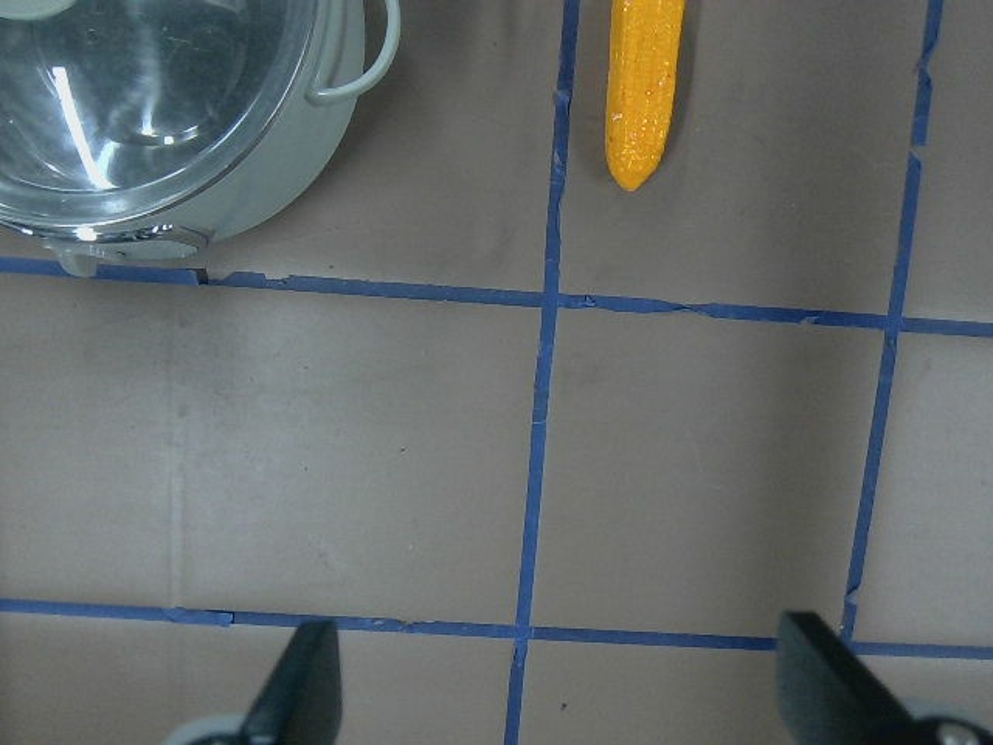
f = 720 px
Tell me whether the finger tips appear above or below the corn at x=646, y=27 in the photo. Below.
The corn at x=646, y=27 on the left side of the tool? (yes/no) No.
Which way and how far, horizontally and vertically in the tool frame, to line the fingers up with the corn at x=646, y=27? Right: 7.3 cm, up: 23.7 cm.
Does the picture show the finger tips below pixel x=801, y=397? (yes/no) Yes.
